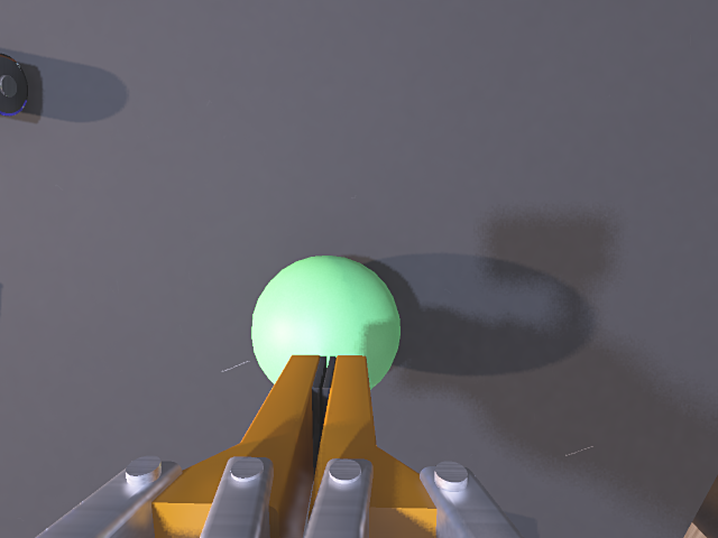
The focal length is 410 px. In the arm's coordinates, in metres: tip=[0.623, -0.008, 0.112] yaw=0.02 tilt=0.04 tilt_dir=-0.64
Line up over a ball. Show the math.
Ball: pixel (325, 316)
Going straight down, the gripper lands at: (337, 329)
Gap right in the image ≈ -0.004 m
Gap up in the image ≈ 0.004 m
Image right, in the arm's axes = (cos(yaw), sin(yaw)) = (cos(0.02), sin(0.02)) = (1.000, 0.020)
Image up, in the arm's axes = (-sin(yaw), cos(yaw)) = (-0.020, 1.000)
Move = gap right × image right + gap up × image up = -0.004 × (1.000, 0.020) + 0.004 × (-0.020, 1.000) = (-0.004, 0.004) m
Goal = tip + move = (0.623, -0.008) + (-0.004, 0.004) = (0.619, -0.004) m
Length of the move = √((-0.004)² + 0.004²) = 0.006 m
Lined up before moving (within 0.02 m)? 0.006 < 0.02, so yes
